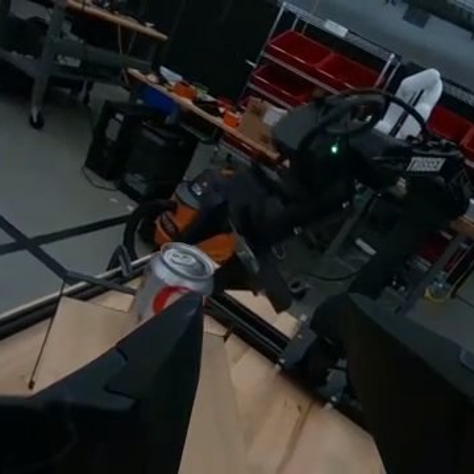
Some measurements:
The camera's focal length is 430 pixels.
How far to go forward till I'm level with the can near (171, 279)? Around 0.25 meters.
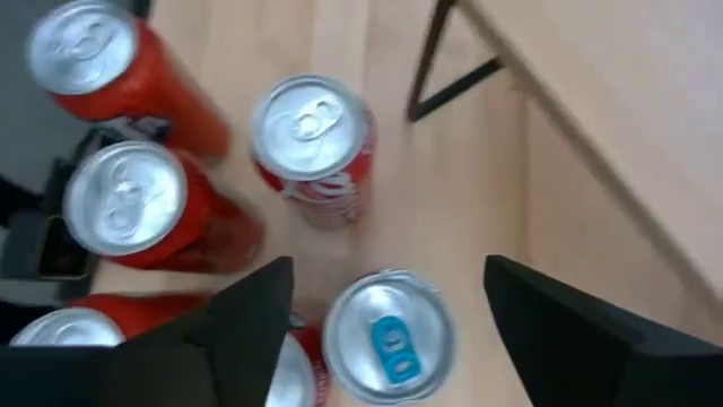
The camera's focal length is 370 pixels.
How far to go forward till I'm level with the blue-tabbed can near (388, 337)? Around 0.02 meters.
